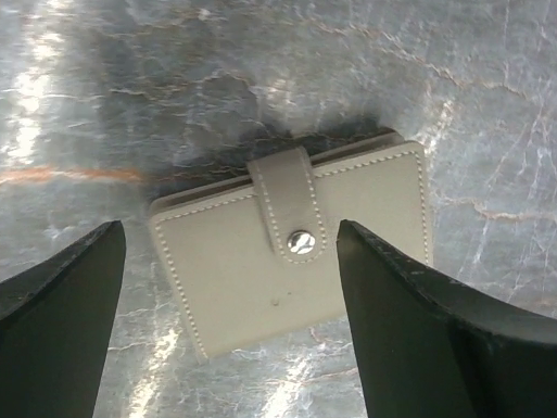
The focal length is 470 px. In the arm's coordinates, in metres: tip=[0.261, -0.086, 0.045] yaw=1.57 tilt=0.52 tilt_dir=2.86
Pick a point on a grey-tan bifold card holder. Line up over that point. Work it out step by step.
Grey-tan bifold card holder: pixel (247, 228)
Going straight down, the gripper lands at: (221, 204)
Error right in the image ≈ 0.010 m
Error up in the image ≈ -0.010 m
Image right, in the arm's axes = (cos(yaw), sin(yaw)) = (cos(1.57), sin(1.57)) = (0.001, 1.000)
Image up, in the arm's axes = (-sin(yaw), cos(yaw)) = (-1.000, 0.001)
Move = error right * image right + error up * image up = 0.010 * (0.001, 1.000) + (-0.010) * (-1.000, 0.001) = (0.010, 0.010) m
Target = tip + move = (0.261, -0.086) + (0.010, 0.010) = (0.271, -0.076) m
Distance to move = sqrt(0.010^2 + 0.010^2) = 0.014 m
Lined up before the move (within 0.02 m)? 0.014 < 0.02, so yes
